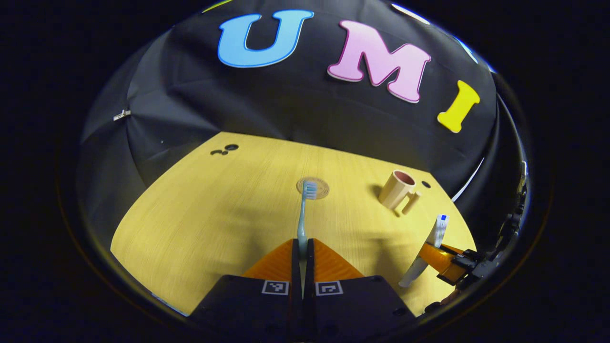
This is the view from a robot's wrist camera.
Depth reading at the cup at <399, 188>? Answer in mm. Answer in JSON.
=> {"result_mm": 343}
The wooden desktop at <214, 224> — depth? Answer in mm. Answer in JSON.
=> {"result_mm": 255}
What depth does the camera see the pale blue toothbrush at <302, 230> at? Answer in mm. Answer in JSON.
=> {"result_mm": 145}
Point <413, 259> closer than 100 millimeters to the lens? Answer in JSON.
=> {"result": false}
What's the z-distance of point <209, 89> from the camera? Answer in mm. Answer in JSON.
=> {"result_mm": 400}
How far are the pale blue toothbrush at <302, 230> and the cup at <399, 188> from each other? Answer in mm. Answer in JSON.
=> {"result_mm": 320}
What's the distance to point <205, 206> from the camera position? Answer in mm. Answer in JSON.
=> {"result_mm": 286}
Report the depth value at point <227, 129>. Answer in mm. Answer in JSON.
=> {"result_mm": 564}
